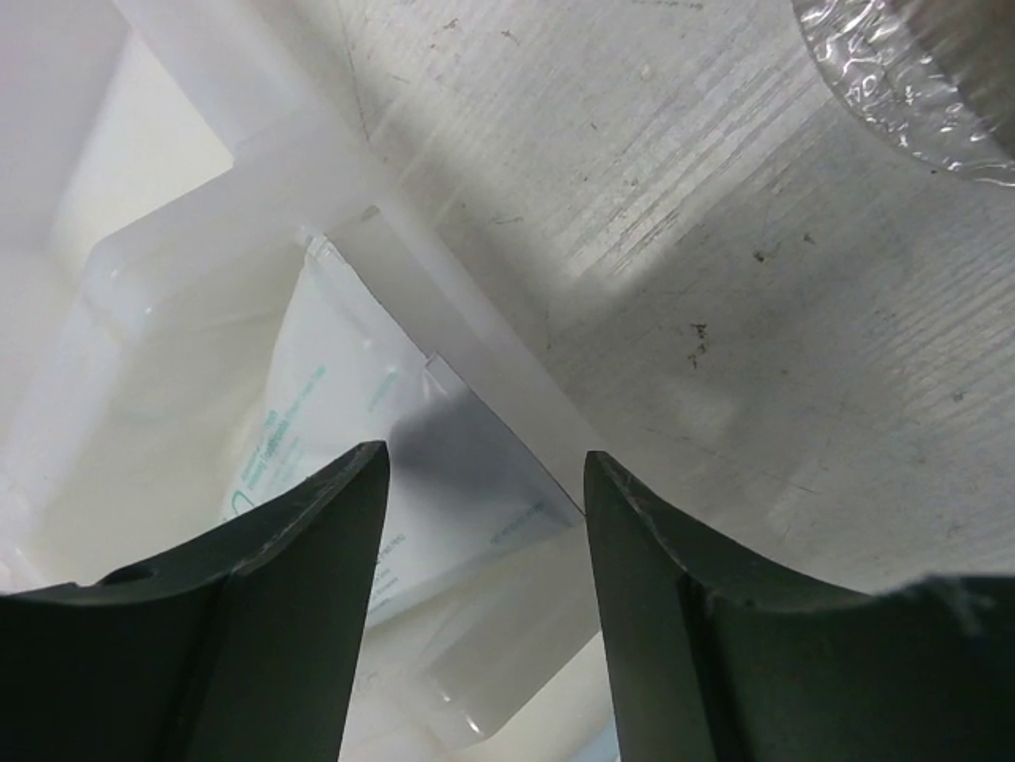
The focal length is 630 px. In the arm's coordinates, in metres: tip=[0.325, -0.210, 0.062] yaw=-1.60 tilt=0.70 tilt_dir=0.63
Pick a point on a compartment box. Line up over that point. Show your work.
Compartment box: at (413, 270)
Where the gripper would land: (489, 454)
Offset right in the picture ~ -0.030 m
Offset up in the picture ~ 0.040 m
Picture right, in the arm's axes = (cos(yaw), sin(yaw)) = (cos(-1.60), sin(-1.60)) = (-0.029, -1.000)
Picture up, in the arm's axes = (-sin(yaw), cos(yaw)) = (1.000, -0.029)
Move = offset right * picture right + offset up * picture up = -0.030 * (-0.029, -1.000) + 0.040 * (1.000, -0.029) = (0.041, 0.029) m
Target = tip + move = (0.325, -0.210) + (0.041, 0.029) = (0.366, -0.181) m
Distance to move = sqrt(0.041**2 + 0.029**2) = 0.050 m
Already lined up (within 0.02 m)? 0.050 >= 0.02, so no
